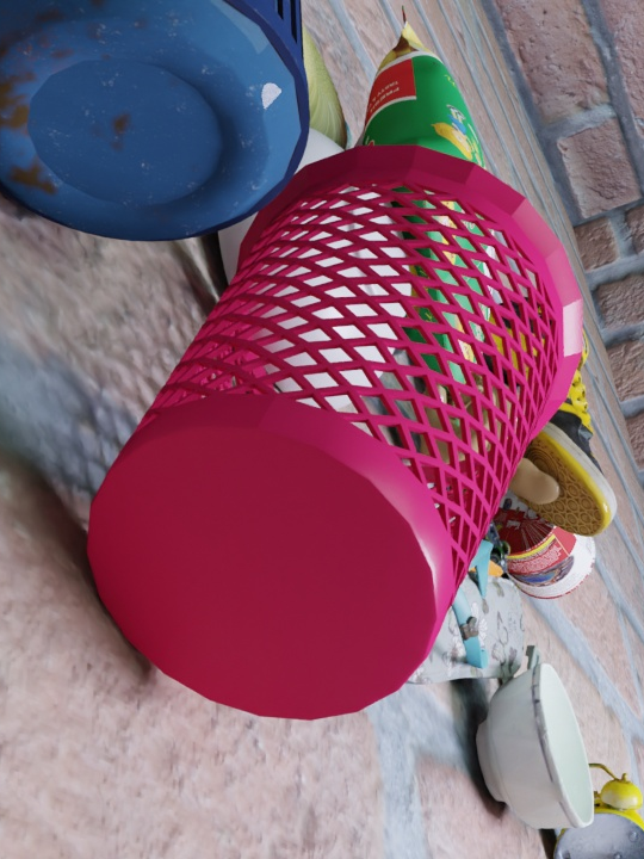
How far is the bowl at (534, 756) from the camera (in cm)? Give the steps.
Edges: (540, 662), (581, 827)
True size across the line of sight ~ 12.2 cm
Size in pixels = sqrt((581 - 540)**2 + (827 - 662)**2) = 170 px
Focal length ~ 1090 px
Depth = focal length * true size / size in pixels = 1090 * 12.2 / 170 = 78.2 cm
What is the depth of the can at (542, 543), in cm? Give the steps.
Edges: (493, 519), (591, 572)
True size across the line of sight ~ 10.1 cm
Size in pixels = sqrt((591 - 493)**2 + (572 - 519)**2) = 111 px
Depth = focal length * true size / size in pixels = 1090 * 10.1 / 111 = 99.2 cm
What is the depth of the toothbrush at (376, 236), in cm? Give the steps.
Edges: (358, 144), (343, 338)
True size across the line of sight ~ 15.5 cm
Size in pixels = sqrt((358 - 343)**2 + (338 - 144)**2) = 195 px
Depth = focal length * true size / size in pixels = 1090 * 15.5 / 195 = 86.6 cm
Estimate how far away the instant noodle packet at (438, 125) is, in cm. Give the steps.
Edges: (404, 22), (475, 361)
True size across the line of sight ~ 25.0 cm
Size in pixels = sqrt((475 - 404)**2 + (361 - 22)**2) = 346 px
Depth = focal length * true size / size in pixels = 1090 * 25.0 / 346 = 78.8 cm
